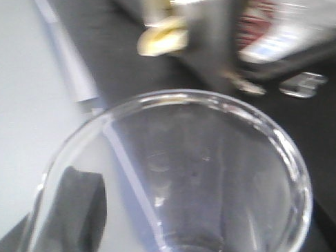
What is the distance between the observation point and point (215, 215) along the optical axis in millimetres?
129

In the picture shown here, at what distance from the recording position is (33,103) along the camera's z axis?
180.0 cm

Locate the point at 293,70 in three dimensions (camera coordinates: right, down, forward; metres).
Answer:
(0.250, -0.111, 0.670)

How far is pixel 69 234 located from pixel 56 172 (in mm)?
24

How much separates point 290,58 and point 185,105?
0.565 metres

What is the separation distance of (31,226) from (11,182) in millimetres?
1478

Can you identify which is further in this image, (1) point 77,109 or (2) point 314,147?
(1) point 77,109

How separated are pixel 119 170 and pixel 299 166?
0.215 ft

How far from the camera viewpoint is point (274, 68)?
0.614m

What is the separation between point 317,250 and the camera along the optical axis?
85 mm

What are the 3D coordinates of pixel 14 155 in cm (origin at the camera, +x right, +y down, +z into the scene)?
(-66.8, 12.8, 153.2)

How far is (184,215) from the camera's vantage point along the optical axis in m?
0.133

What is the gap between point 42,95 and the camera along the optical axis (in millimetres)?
1850

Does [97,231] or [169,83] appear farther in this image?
[169,83]

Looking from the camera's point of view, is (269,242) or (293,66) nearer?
(269,242)

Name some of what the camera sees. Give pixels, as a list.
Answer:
- beaker (188, 179)

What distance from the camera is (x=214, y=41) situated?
0.502 meters

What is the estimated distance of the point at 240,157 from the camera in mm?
118
